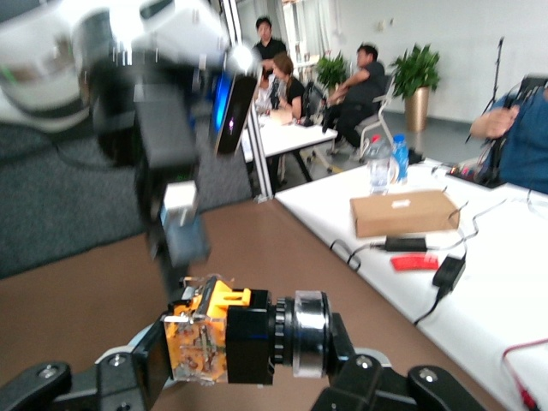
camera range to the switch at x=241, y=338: 125 mm
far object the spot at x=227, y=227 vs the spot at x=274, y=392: the spot at x=227, y=227
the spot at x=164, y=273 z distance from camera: 241 mm
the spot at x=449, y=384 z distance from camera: 99 mm
